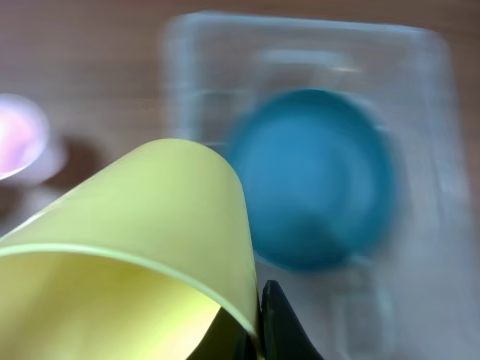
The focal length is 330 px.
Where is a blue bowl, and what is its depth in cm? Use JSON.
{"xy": [309, 155], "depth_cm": 39.0}
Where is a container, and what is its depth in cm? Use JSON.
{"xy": [391, 308], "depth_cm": 41.7}
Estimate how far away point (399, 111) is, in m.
0.467
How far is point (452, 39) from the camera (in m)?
0.506
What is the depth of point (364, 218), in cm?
38.3
